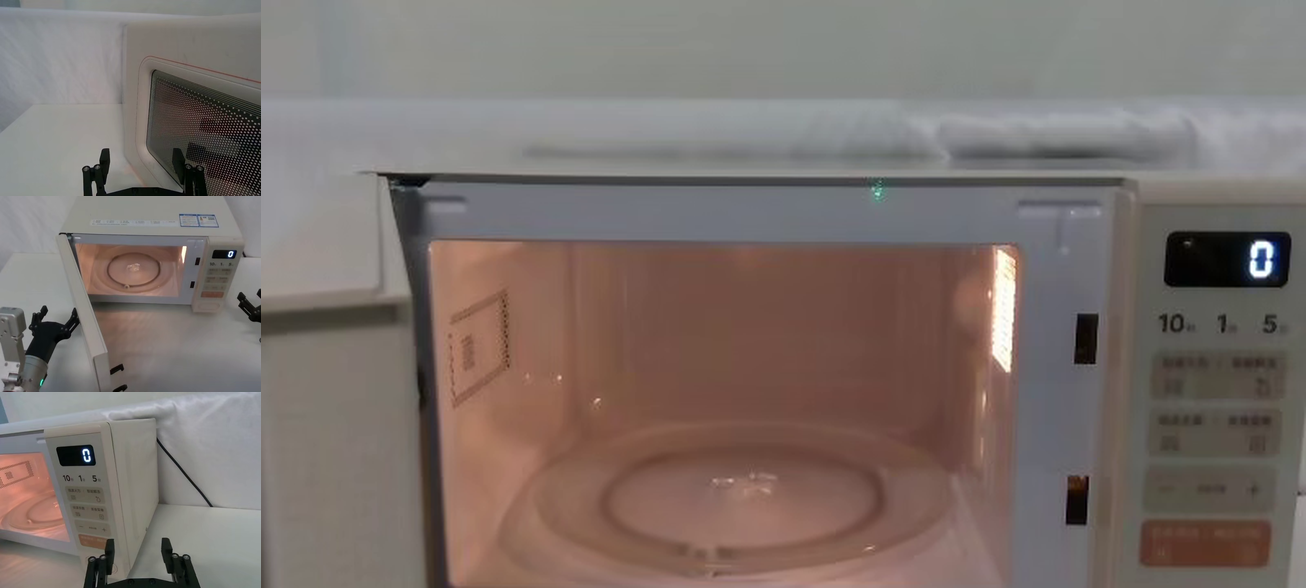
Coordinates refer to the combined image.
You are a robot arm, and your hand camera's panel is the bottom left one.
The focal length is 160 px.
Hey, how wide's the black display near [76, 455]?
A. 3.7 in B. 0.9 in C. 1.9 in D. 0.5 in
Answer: B
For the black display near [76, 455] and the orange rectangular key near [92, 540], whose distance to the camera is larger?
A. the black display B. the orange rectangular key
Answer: B
